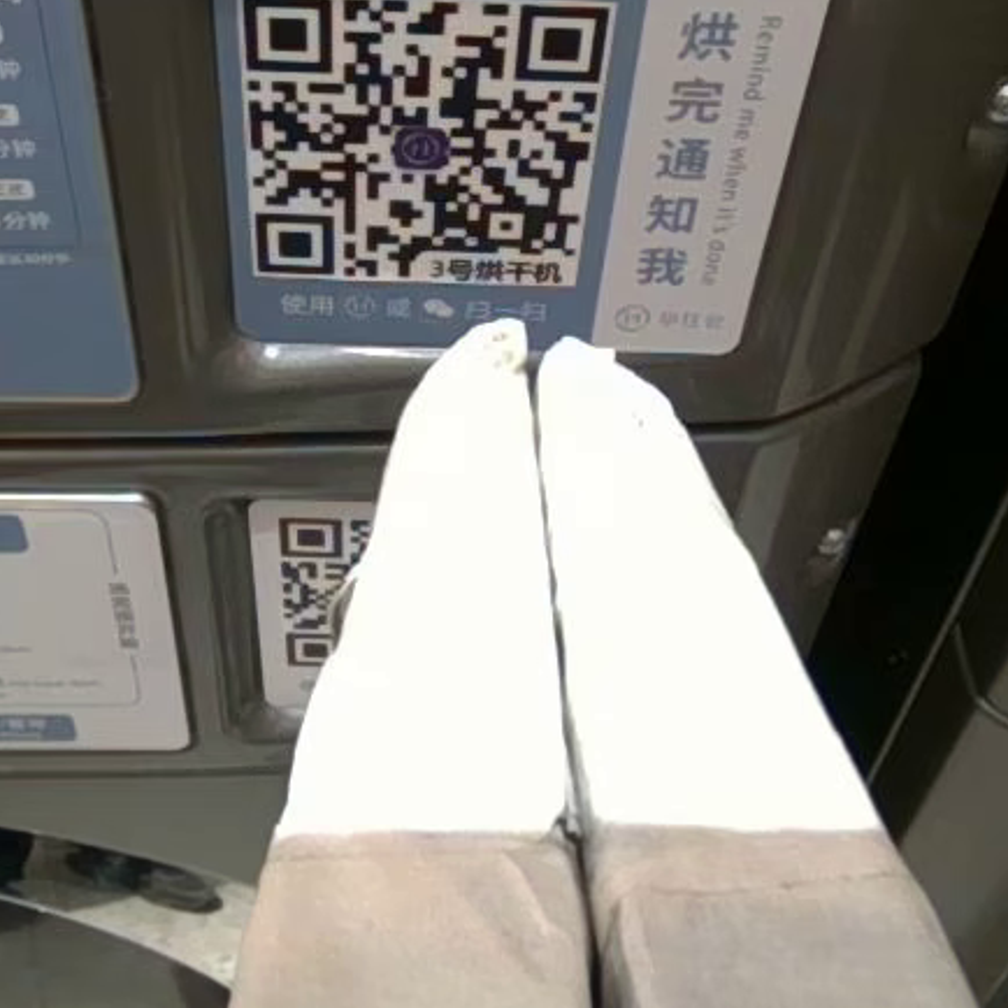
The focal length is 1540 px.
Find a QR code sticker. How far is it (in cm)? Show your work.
Location: (426, 96)
Edges: (245, 132), (597, 144)
Size in pixels = sqrt((597 - 245)^2 + (144 - 132)^2) = 352 px
Physical size ≈ 6.1 cm
Depth = focal length * physical size / size in pixels = 1540 * 6.1 / 352 = 26.7 cm
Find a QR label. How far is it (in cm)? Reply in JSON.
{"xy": [303, 533], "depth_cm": 34.6}
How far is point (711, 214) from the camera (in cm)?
27.7
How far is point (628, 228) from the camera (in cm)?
27.9
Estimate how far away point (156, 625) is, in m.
0.362
